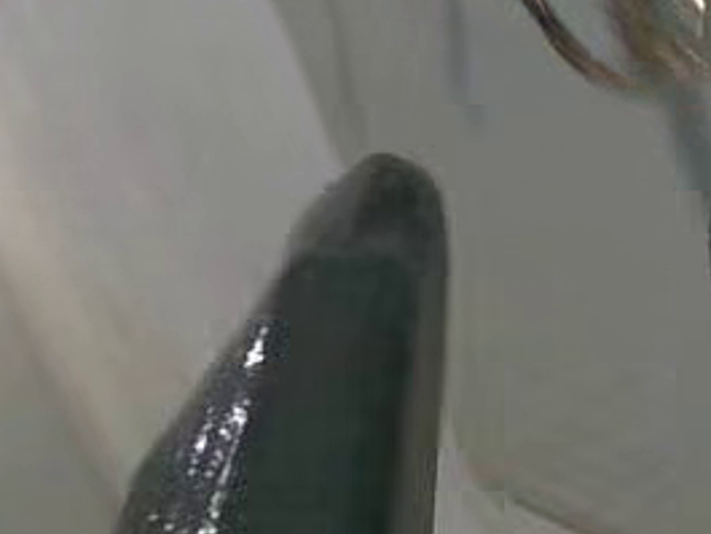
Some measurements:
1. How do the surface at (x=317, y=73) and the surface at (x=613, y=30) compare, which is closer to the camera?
the surface at (x=613, y=30)
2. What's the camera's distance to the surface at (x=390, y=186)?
3.5 in
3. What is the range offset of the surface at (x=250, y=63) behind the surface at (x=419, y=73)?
4.9 in
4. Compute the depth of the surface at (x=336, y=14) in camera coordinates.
10.6 in
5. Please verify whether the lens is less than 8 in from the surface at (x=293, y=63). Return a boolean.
false
